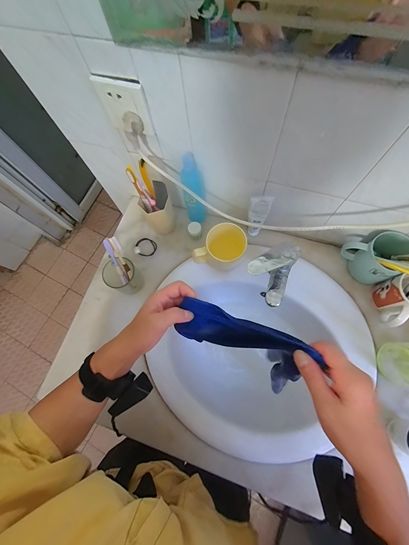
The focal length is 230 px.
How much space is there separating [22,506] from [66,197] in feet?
5.010

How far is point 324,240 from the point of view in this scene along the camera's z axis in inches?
23.18

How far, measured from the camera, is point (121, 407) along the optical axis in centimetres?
35.6

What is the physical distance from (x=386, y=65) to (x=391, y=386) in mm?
559

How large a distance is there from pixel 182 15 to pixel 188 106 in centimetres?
11.3

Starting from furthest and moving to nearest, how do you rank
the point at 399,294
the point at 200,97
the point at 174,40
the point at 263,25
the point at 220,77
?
1. the point at 399,294
2. the point at 200,97
3. the point at 220,77
4. the point at 174,40
5. the point at 263,25

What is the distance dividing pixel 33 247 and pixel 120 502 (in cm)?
168.6

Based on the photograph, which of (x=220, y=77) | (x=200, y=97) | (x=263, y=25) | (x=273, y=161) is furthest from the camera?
(x=273, y=161)

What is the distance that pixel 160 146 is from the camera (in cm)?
47.2

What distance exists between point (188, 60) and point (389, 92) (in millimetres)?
246

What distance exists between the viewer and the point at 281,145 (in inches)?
15.02

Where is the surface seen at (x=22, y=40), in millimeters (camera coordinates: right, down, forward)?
(-274, -350, 353)

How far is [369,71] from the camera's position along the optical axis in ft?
0.837

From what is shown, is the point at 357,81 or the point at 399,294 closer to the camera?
the point at 357,81

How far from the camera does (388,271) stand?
467 mm

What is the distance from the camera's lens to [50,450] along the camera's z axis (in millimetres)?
296

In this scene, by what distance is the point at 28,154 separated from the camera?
127.1 centimetres

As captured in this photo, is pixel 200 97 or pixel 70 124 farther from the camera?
pixel 70 124

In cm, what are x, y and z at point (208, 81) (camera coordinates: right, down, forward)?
(0.5, -26.8, 32.8)

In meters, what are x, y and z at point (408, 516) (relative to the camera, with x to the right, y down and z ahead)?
(0.181, 0.217, 0.208)

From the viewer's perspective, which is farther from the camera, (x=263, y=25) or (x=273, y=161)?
(x=273, y=161)

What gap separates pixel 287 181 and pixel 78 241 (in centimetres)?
145.8

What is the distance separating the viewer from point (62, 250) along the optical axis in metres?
1.515
